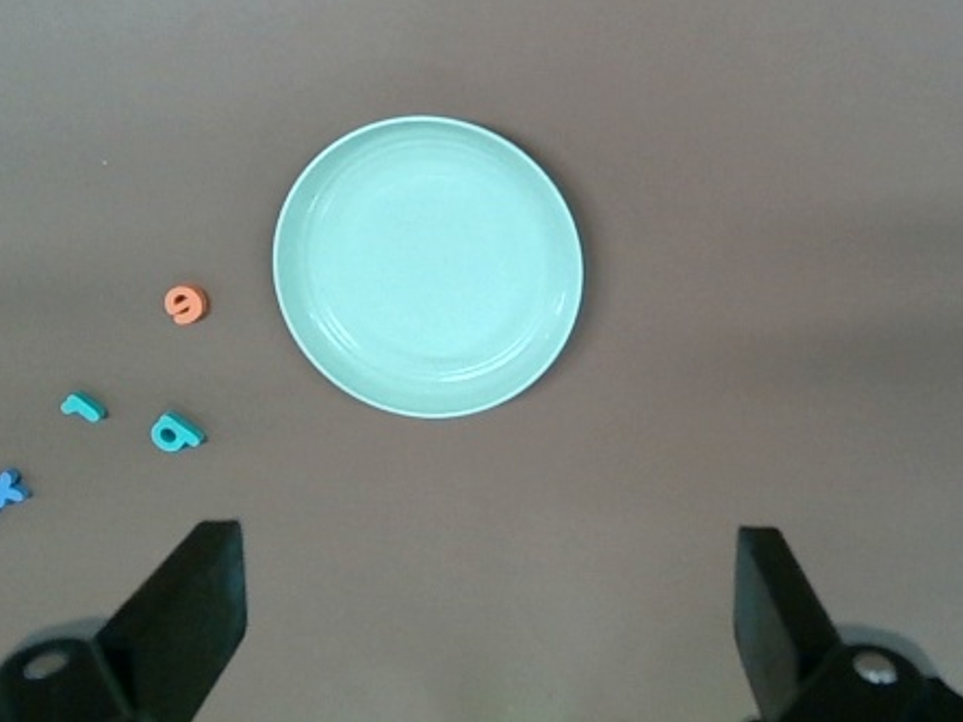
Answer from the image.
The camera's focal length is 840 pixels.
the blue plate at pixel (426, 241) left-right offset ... left: 6.9 cm
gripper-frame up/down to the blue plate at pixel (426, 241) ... up: 1.3 cm
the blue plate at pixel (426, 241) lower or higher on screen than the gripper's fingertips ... higher
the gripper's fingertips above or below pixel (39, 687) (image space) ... above
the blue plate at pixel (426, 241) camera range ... 55.1 cm
